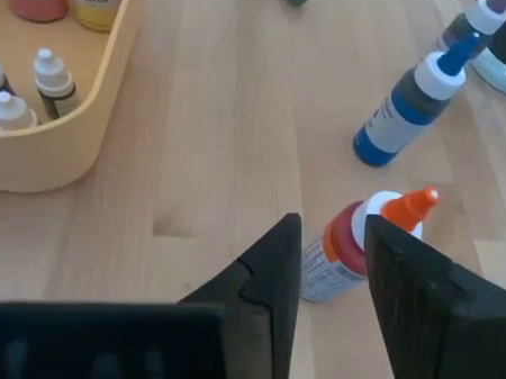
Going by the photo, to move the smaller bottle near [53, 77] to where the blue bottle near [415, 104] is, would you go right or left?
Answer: right
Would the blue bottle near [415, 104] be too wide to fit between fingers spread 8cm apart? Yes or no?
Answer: No.
